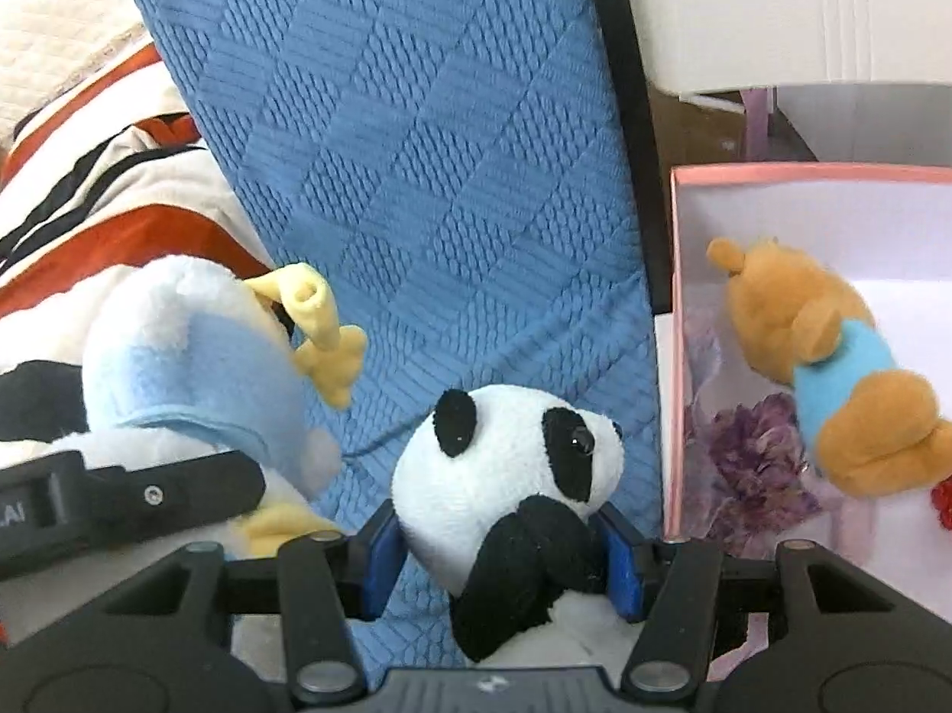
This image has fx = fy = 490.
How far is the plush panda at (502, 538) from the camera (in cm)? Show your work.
Actual size ~ 4.7 cm
Edge pixels: (410, 548), (596, 529)
Size in the image = sqrt((596 - 410)**2 + (548 - 529)**2) = 187 px
Distance from the camera = focal length * actual size / size in the image = 490 * 4.7 / 187 = 12.3 cm
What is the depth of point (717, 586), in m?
0.079
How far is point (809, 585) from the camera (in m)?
0.072
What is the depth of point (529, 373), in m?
0.431
